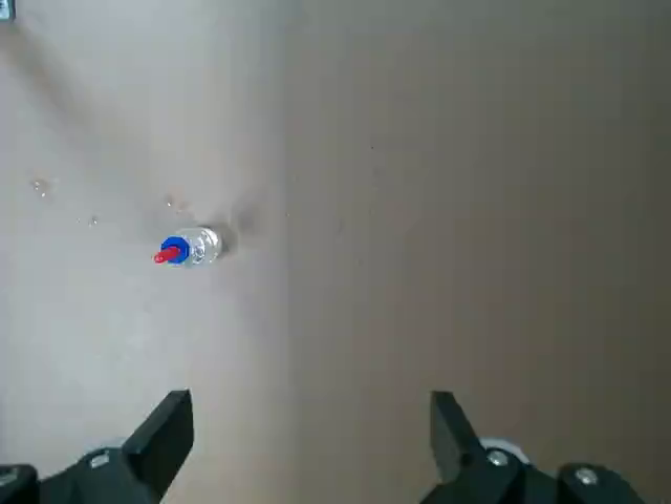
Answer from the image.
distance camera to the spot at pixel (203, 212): 62.1 cm
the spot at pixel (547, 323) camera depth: 60.3 cm
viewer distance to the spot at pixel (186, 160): 61.6 cm
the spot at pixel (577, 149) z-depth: 58.1 cm
